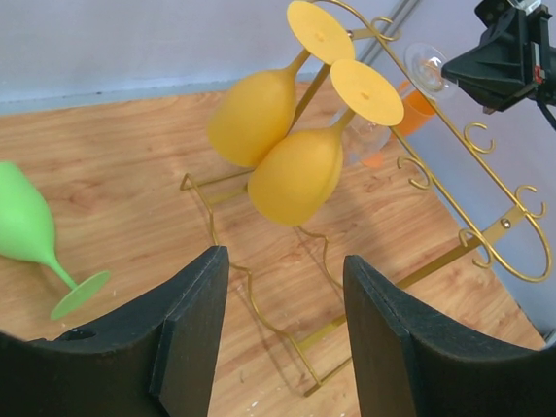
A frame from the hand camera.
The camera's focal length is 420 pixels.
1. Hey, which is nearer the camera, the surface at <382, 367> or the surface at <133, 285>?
the surface at <382, 367>
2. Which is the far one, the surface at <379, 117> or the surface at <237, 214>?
the surface at <237, 214>
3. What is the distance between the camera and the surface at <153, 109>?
0.690 m
